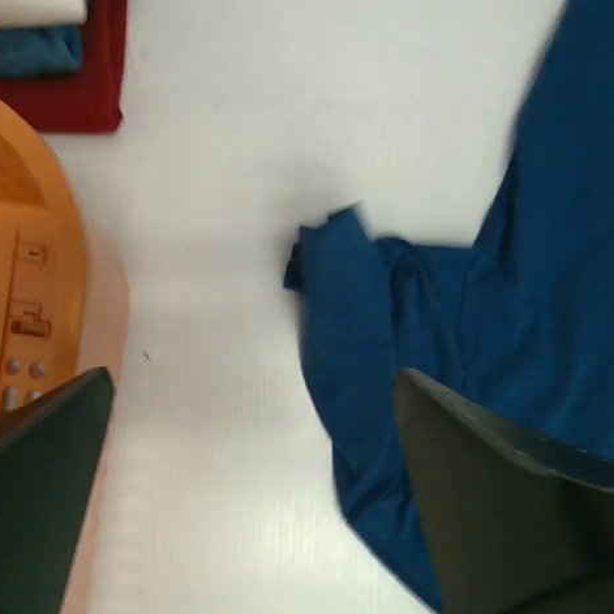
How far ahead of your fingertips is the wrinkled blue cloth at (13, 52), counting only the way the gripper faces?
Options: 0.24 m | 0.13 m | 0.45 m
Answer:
0.24 m
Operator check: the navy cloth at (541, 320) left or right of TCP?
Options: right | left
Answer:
right
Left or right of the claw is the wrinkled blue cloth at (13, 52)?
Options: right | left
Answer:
left
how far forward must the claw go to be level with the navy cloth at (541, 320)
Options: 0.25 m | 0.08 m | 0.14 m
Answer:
0.14 m
